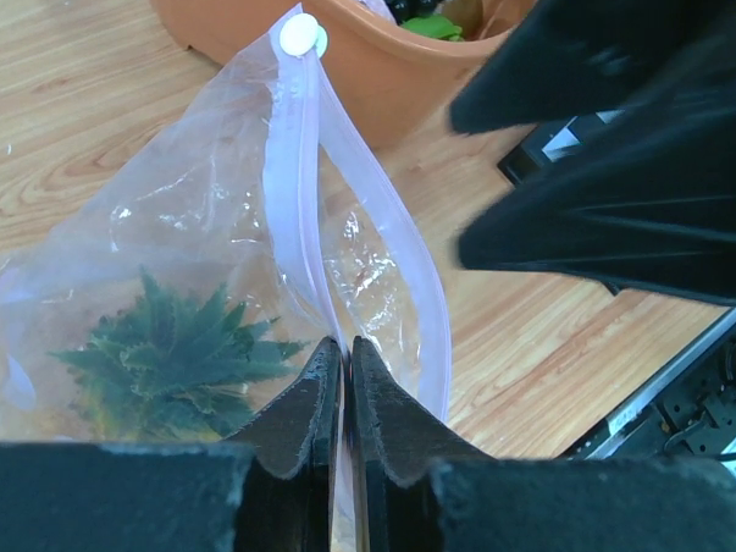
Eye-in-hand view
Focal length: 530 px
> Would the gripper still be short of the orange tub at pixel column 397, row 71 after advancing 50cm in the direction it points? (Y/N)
N
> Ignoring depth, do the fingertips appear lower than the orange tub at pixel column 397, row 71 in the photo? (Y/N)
Y.
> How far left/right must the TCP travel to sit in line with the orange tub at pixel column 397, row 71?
I'd say 2.7cm right.
